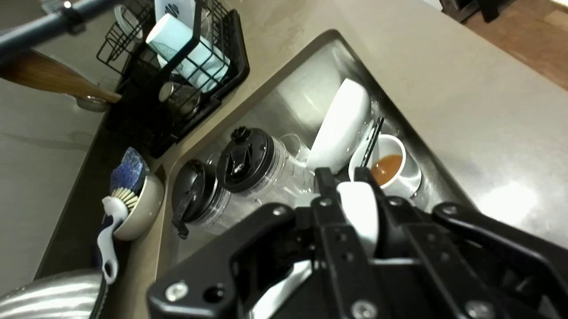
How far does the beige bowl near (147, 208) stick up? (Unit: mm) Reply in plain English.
It's 33 mm tall.

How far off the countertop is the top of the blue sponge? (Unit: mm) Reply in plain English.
Its top is 78 mm up.

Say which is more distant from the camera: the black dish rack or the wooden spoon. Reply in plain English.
It would be the black dish rack.

